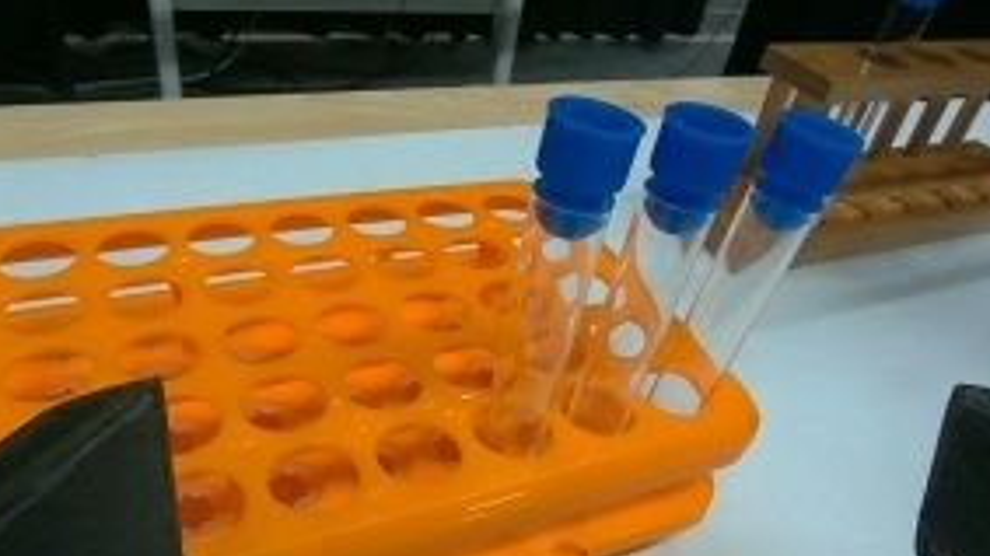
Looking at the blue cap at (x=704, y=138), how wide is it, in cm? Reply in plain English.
The breadth of the blue cap at (x=704, y=138) is about 1.5 cm.

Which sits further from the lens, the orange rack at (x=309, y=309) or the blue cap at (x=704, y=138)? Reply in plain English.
Depth comparison of the blue cap at (x=704, y=138) and the orange rack at (x=309, y=309): the farther is the orange rack.

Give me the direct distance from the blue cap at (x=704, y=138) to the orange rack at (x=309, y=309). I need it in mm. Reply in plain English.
The Euclidean distance from the blue cap at (x=704, y=138) to the orange rack at (x=309, y=309) measures 104 mm.

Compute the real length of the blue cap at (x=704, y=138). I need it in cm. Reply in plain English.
The actual length of the blue cap at (x=704, y=138) is close to 2.3 cm.

